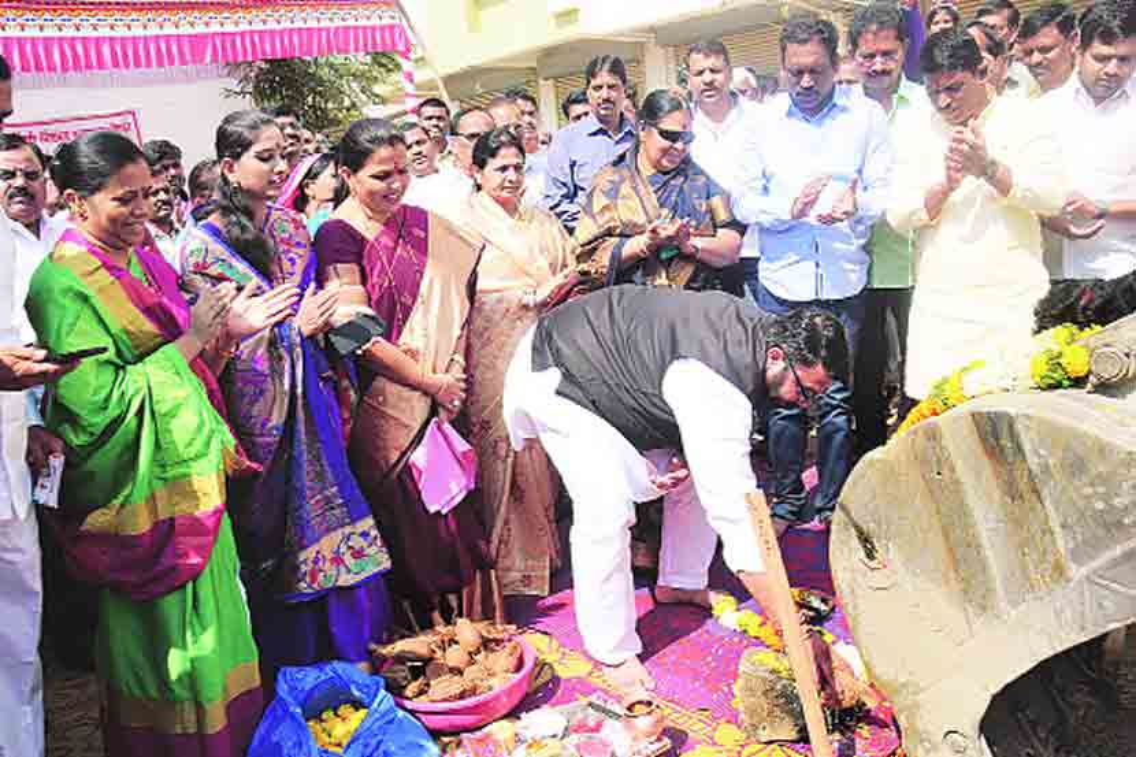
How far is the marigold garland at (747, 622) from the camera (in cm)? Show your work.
Edges: (711, 605), (783, 641)
Physical size ≈ 28.0 cm
Size in pixels = sqrt((783 - 711)^2 + (641 - 605)^2) = 80 px
Focal length ≈ 1020 px
Distance = focal length * physical size / size in pixels = 1020 * 28.0 / 80 = 357.0 cm
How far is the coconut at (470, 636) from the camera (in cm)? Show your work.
Edges: (468, 619), (468, 653)
Physical size ≈ 11.0 cm
Size in pixels = 653 - 619 = 34 px
Distance = focal length * physical size / size in pixels = 1020 * 11.0 / 34 = 330.0 cm
